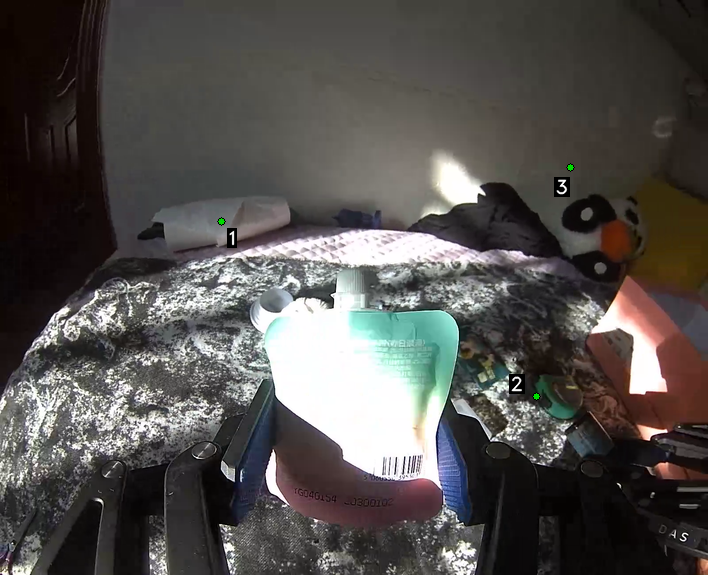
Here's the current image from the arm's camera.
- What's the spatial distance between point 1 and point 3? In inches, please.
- 35.4 inches
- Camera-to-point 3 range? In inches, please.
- 25.9 inches
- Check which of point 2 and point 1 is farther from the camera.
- point 1
